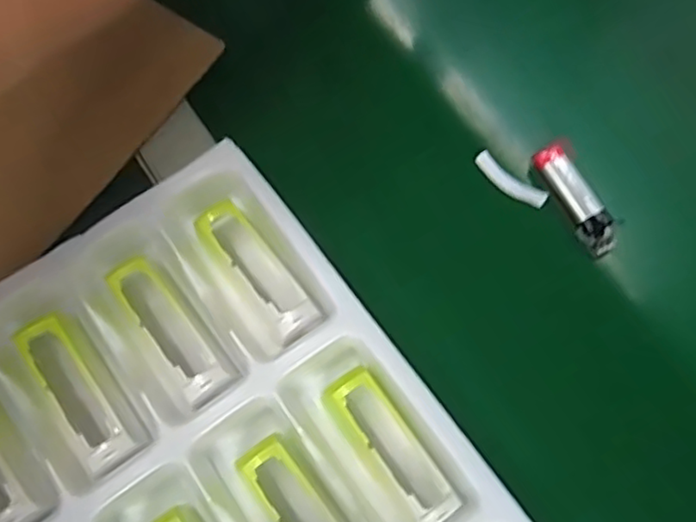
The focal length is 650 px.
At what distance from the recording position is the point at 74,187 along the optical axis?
37.3 cm

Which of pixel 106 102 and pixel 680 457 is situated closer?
pixel 106 102

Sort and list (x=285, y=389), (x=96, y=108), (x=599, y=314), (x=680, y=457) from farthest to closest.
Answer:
(x=599, y=314) > (x=680, y=457) > (x=96, y=108) > (x=285, y=389)

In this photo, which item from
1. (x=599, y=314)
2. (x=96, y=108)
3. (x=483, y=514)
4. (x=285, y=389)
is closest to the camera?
(x=483, y=514)

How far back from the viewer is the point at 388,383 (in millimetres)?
318

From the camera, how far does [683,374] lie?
49.4cm

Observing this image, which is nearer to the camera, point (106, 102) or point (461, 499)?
point (461, 499)

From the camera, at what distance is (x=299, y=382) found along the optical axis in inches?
12.91

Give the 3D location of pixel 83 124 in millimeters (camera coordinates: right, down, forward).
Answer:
(-146, -76, 365)

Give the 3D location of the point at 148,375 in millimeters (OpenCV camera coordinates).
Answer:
(-96, 55, 315)

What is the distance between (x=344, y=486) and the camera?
0.989ft

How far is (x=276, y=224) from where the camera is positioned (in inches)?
13.49

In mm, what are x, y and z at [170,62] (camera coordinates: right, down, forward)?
(-101, -113, 374)

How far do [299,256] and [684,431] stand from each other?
0.334 m

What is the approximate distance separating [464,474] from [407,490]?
0.031 m

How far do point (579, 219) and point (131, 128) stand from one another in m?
0.258

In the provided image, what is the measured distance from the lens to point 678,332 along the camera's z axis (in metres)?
0.509

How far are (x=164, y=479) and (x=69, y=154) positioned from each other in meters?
0.184

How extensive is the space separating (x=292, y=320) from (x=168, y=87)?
0.530 ft

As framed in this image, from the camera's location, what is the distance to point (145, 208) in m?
0.345

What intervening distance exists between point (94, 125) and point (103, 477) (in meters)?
0.189

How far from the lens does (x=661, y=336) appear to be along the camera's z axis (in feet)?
1.685

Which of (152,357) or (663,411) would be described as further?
(663,411)
